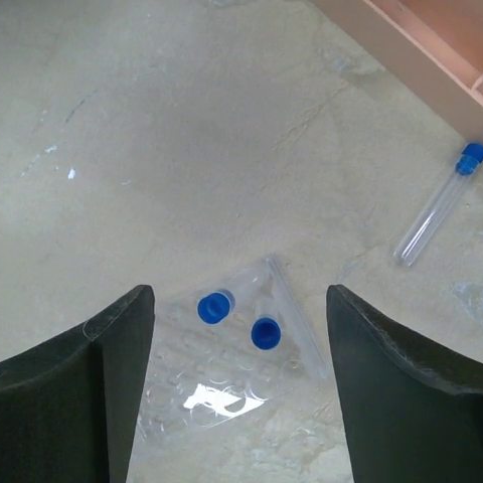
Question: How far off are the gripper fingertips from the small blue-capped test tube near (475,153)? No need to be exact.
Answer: 190 millimetres

